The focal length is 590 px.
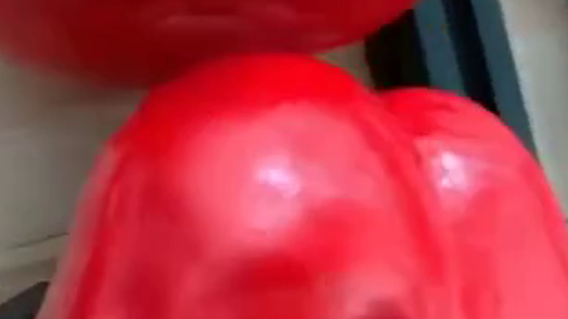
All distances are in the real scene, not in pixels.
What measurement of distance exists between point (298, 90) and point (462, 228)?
0.024m

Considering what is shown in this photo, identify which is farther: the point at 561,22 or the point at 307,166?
the point at 561,22

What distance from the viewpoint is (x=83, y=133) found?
4.69 inches

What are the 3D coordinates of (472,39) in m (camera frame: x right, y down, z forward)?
(0.039, -0.025, 0.131)

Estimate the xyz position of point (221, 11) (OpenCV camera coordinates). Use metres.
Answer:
(-0.008, -0.019, 0.078)

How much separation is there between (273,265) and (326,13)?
4.1cm

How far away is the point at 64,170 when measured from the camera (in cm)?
11.7

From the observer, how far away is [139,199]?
0.205 feet

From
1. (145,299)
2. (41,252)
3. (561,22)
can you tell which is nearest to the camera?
(145,299)

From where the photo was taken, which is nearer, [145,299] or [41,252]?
[145,299]

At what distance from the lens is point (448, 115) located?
77 millimetres

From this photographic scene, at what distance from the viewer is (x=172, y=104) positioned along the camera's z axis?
0.231 ft

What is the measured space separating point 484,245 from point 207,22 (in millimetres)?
44

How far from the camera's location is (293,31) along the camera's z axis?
8.5 cm

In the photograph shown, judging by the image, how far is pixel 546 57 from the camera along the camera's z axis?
14.4cm

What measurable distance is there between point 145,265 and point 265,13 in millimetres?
39

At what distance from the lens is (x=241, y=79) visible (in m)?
0.071

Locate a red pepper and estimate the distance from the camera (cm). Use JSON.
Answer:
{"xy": [309, 298], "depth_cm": 5.8}
